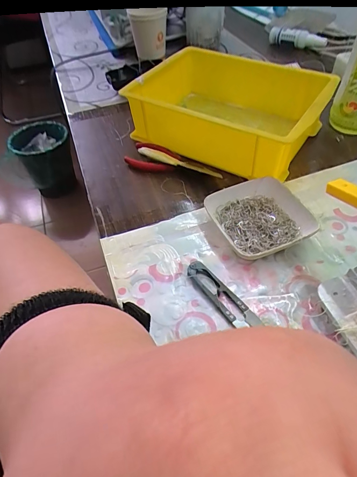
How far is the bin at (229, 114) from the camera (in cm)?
46.1
